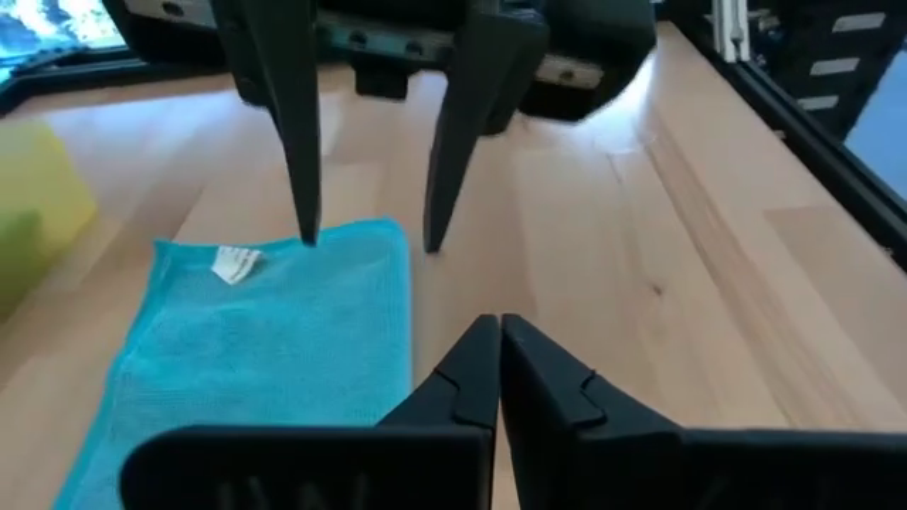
(1) What's the grasp width for the white tag near column 235, row 262? In cm, please.
Solution: 2.6 cm
(2) what is distance of the white tag near column 235, row 262 to the camera
In cm, please.
Solution: 27.9 cm
